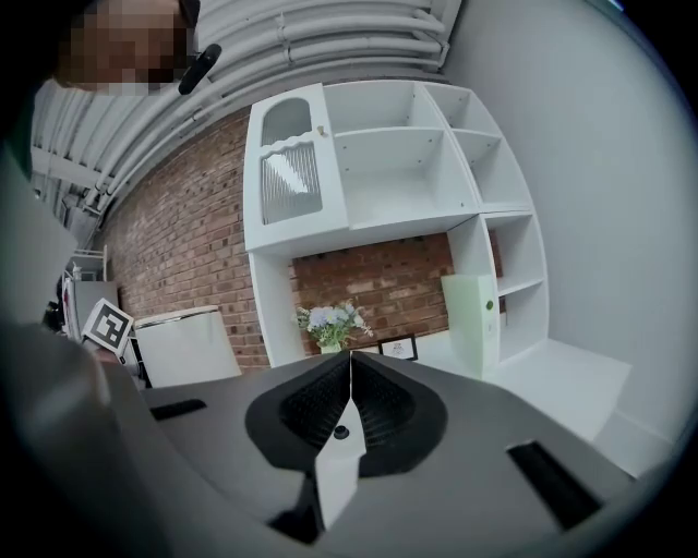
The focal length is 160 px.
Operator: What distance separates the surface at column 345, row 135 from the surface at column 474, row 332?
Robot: 29.7 inches.
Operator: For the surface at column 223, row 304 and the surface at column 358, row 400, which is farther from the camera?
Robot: The surface at column 223, row 304.
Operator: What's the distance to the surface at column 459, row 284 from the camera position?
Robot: 19.9 inches.
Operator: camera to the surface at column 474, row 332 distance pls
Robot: 17.0 inches.
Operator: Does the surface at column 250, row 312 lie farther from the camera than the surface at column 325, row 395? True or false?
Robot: True.
